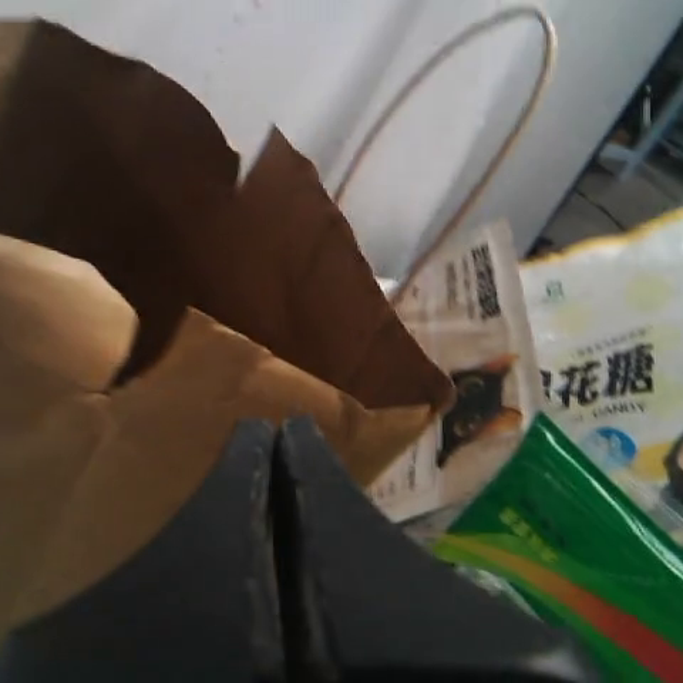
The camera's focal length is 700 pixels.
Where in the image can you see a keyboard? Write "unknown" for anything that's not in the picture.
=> unknown
Is there a yellow-and-white pouch in view?
=> Yes.
